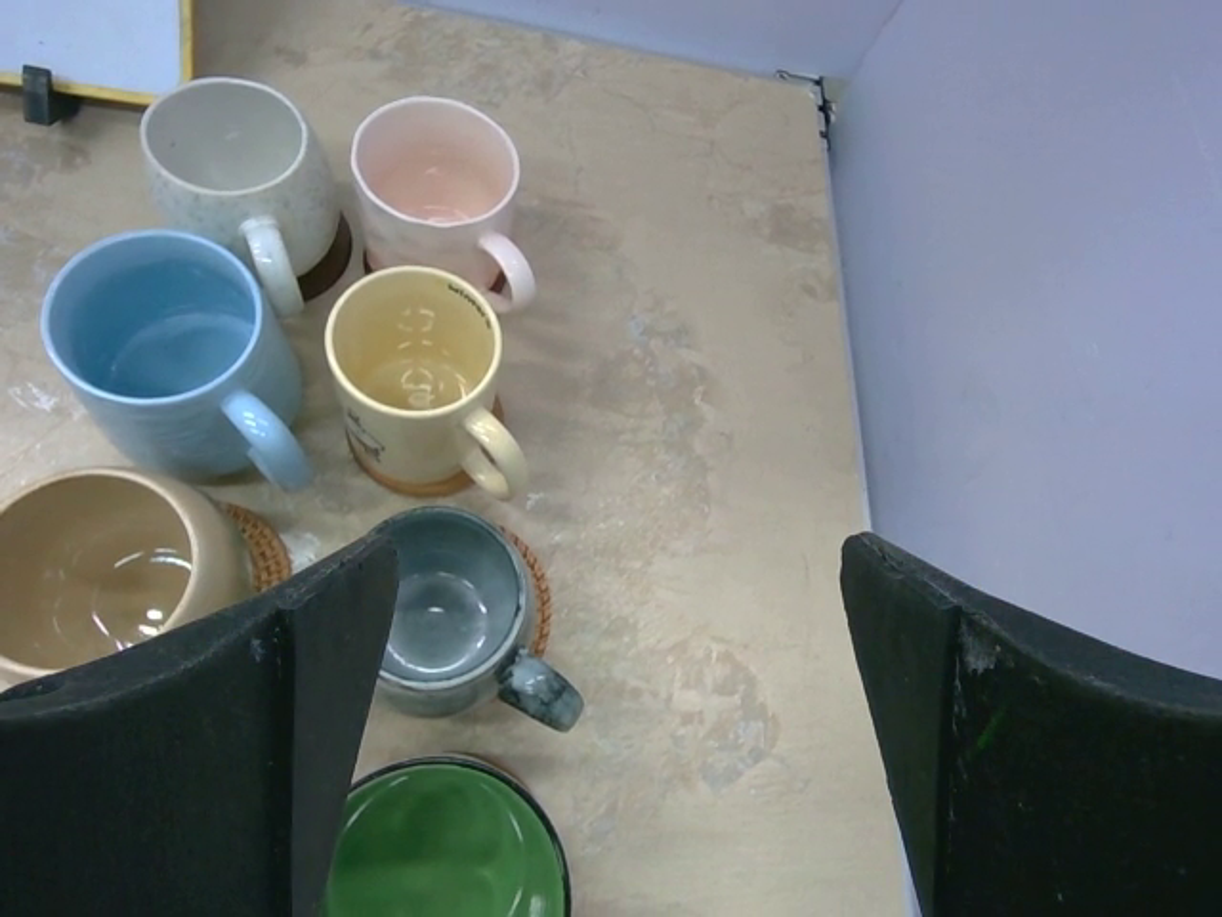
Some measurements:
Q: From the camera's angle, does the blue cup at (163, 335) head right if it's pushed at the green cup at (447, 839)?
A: Yes.
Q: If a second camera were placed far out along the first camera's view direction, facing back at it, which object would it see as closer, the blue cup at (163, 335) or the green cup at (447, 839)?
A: The blue cup.
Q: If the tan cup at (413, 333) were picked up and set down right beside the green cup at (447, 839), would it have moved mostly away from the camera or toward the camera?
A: Toward the camera.
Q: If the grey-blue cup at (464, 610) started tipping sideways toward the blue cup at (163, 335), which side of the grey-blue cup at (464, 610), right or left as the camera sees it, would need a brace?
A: Left.
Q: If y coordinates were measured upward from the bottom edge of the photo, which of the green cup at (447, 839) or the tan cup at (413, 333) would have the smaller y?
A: The green cup.
